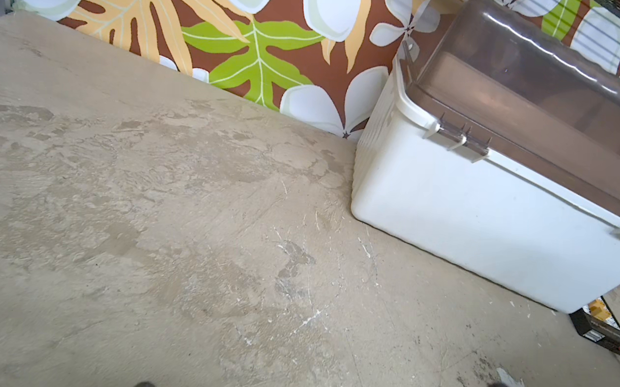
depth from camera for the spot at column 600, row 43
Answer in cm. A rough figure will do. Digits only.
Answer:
47
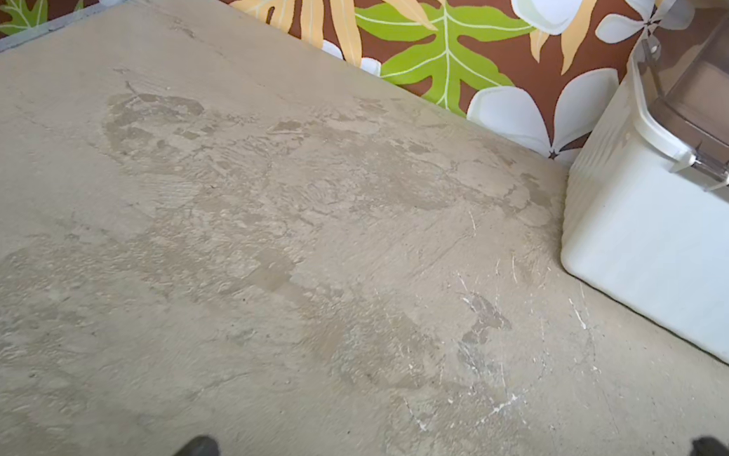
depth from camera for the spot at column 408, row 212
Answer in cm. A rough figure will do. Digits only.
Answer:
36
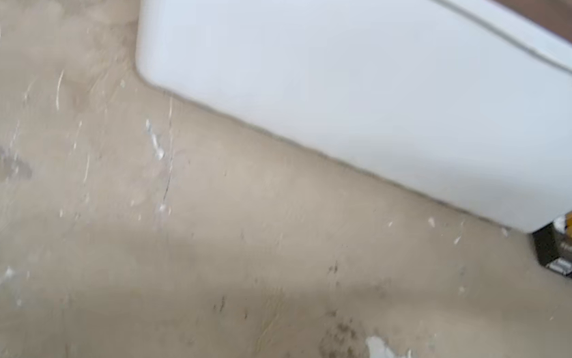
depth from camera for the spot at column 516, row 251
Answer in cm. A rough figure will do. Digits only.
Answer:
35
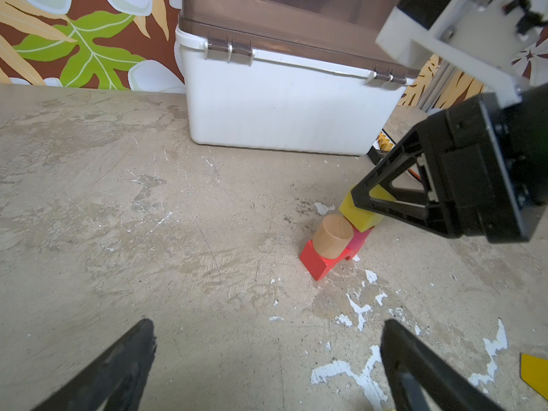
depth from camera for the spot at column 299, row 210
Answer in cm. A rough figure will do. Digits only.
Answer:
30
